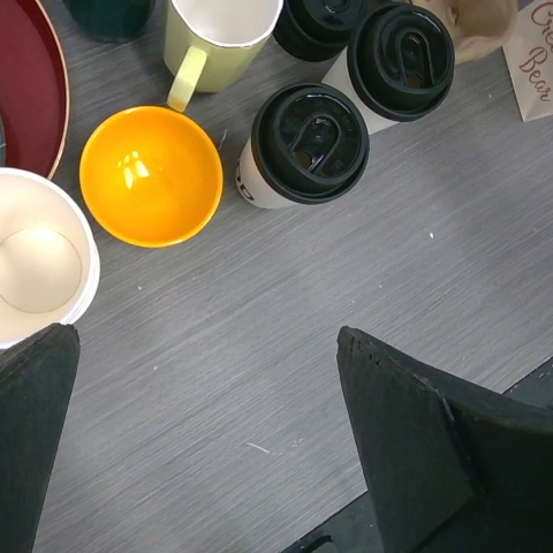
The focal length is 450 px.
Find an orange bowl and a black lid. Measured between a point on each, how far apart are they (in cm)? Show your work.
Orange bowl: at (150, 166), depth ≈ 39.1 cm
Black lid: at (309, 133), depth ≈ 31.7 cm
Gap in the image plane ≈ 12.3 cm
Depth gap = 39.1 - 31.7 = 7.4 cm
Straight-line distance = sqrt(gap in the image plane^2 + depth gap^2) = sqrt(12.3^2 + 7.4^2) = 14.4 cm
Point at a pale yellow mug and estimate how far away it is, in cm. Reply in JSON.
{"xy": [213, 39], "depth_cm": 31.7}
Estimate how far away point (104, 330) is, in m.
0.401
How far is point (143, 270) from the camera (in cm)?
41.0
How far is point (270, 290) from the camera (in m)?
0.435
